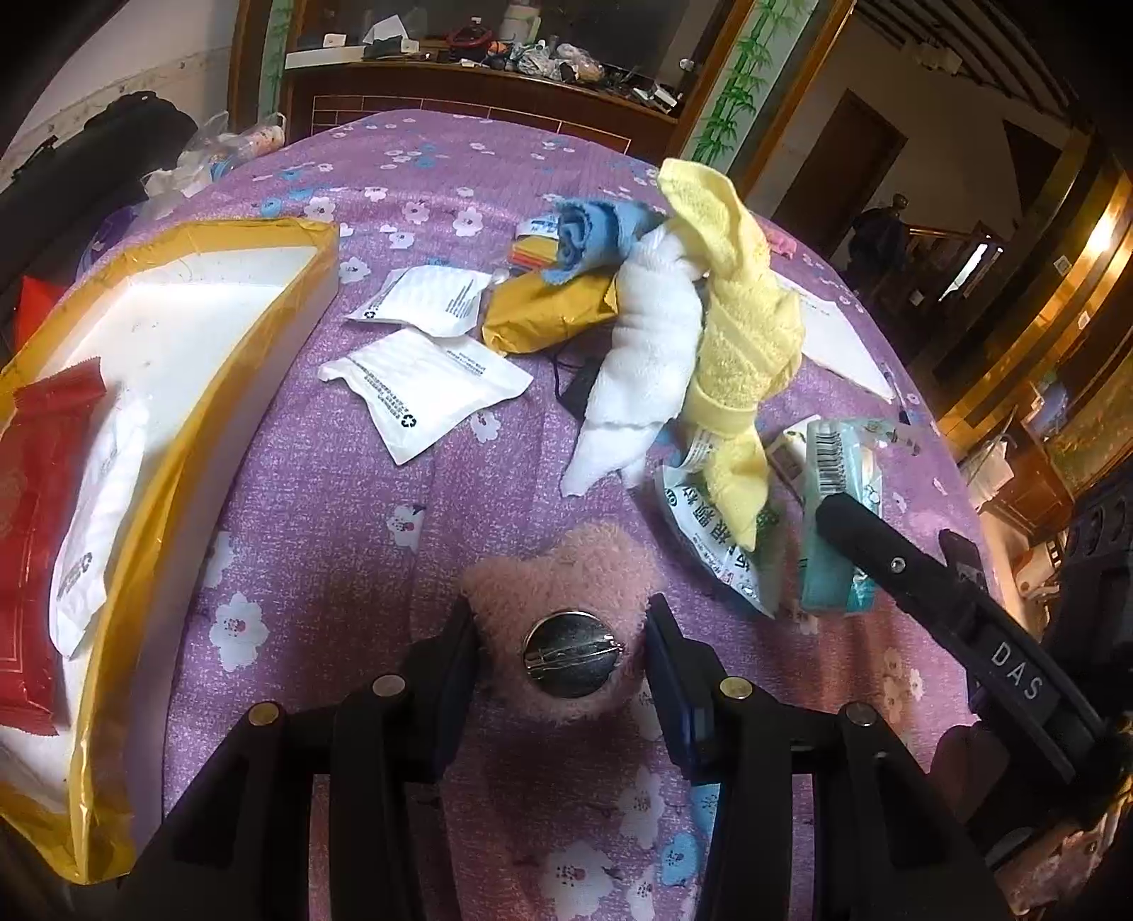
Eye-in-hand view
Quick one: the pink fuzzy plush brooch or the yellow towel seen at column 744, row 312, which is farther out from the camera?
yellow towel
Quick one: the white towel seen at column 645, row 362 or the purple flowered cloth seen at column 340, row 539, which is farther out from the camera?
white towel
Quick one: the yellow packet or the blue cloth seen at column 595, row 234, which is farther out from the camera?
yellow packet
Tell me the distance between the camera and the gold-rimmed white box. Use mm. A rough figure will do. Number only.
181
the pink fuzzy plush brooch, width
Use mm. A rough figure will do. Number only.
44
